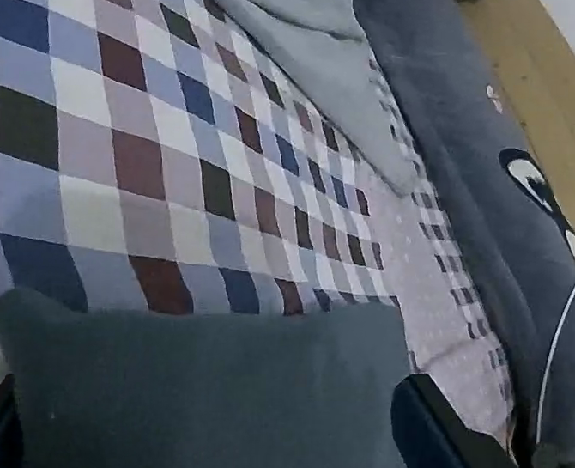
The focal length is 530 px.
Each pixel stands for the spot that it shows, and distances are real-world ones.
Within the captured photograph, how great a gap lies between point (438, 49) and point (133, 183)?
0.835 m

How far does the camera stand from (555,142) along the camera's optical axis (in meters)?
1.000

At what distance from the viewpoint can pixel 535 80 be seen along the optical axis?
3.385 ft

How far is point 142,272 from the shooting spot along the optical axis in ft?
0.560

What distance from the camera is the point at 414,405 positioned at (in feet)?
0.347

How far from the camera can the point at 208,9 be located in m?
0.310

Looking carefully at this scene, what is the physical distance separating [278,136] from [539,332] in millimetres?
528

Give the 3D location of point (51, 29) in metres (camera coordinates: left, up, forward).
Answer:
(0.086, 0.078, 0.174)

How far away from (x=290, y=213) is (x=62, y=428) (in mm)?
220

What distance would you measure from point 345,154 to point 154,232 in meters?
0.299

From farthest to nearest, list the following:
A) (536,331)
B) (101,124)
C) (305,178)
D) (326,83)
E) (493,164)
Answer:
(493,164) → (536,331) → (326,83) → (305,178) → (101,124)

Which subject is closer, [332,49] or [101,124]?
[101,124]

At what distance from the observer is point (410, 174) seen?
593 mm

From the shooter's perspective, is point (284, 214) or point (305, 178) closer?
point (284, 214)

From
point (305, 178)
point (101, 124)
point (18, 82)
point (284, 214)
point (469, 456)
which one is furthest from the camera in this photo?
point (305, 178)

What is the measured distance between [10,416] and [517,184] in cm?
80.3

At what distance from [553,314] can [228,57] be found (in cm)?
58.9

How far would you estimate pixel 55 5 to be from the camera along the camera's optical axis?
0.592 feet

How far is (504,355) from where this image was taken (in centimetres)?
68.3

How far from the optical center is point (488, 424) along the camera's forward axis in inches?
19.82

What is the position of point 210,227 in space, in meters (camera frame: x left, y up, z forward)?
(0.032, 0.002, 0.219)

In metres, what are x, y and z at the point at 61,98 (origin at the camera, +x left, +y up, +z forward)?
(0.077, 0.047, 0.166)

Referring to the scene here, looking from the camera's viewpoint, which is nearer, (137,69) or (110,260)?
(110,260)
